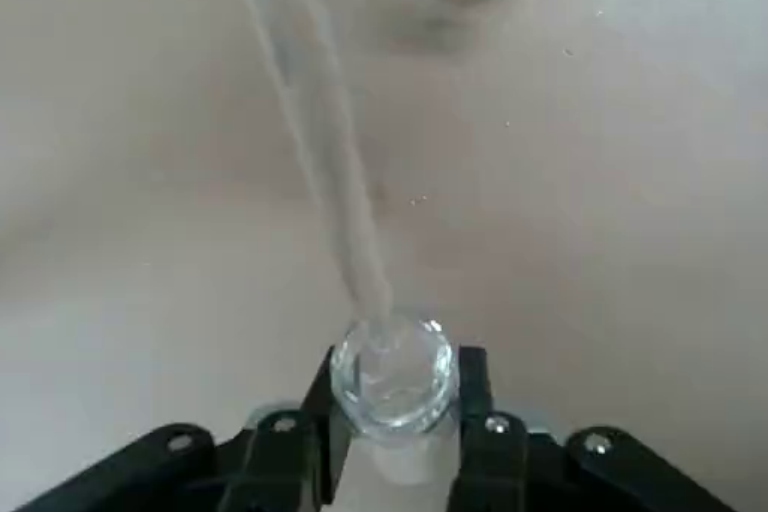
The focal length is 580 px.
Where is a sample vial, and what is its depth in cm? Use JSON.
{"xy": [394, 384], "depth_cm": 12.2}
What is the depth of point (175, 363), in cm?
31.6
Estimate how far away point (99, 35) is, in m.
0.373
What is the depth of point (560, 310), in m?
0.301
